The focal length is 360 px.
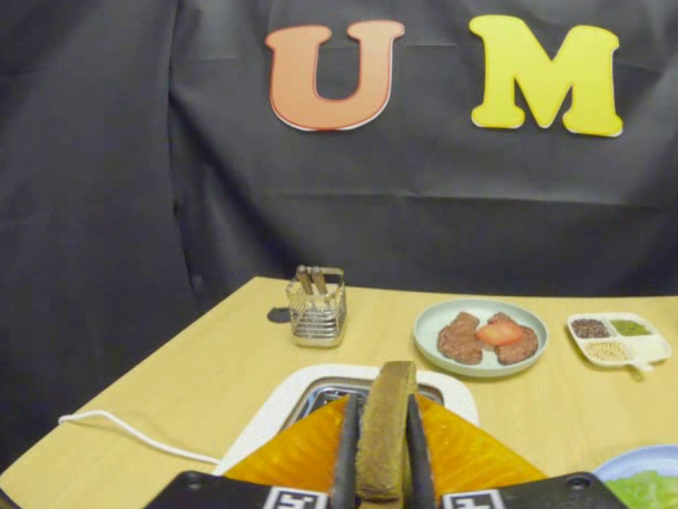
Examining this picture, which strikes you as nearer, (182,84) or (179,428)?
(179,428)

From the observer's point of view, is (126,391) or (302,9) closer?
(126,391)

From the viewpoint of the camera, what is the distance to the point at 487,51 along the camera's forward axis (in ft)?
1.974

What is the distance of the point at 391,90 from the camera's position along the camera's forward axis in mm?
689

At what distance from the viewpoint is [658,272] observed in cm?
62.2

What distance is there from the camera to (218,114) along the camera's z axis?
72.7 centimetres

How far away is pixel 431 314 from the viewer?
566 mm

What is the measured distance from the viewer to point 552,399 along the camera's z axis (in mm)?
352

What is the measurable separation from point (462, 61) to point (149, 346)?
102.4cm

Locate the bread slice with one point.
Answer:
(385,439)

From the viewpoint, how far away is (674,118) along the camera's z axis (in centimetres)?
49.1

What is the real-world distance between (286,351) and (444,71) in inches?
27.20

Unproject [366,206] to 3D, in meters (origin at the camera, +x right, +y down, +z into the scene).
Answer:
(0.059, -0.119, 0.776)

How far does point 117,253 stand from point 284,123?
1.633 feet

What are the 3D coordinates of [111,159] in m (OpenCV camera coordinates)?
(-0.489, -0.213, 0.613)

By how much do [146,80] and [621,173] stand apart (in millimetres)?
1099

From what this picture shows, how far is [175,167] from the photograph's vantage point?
30.49 inches
